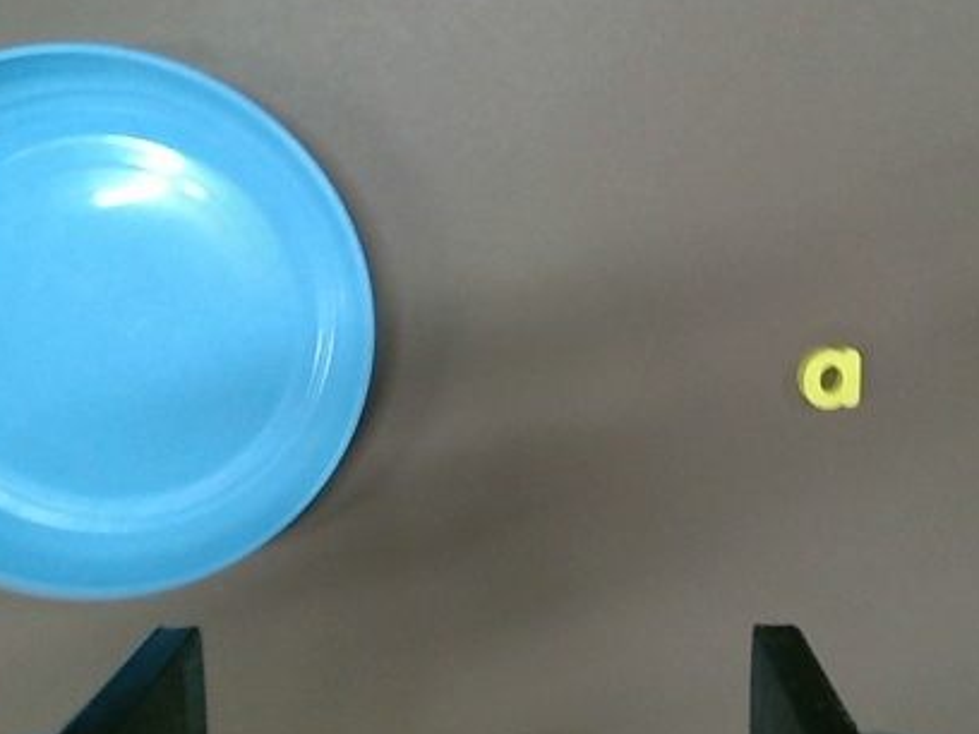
Which sideways direction should the gripper take to line up with the yellow letter? right
Relative position in the image: is the blue plate near (x=80, y=313) right or left of the yellow letter? left
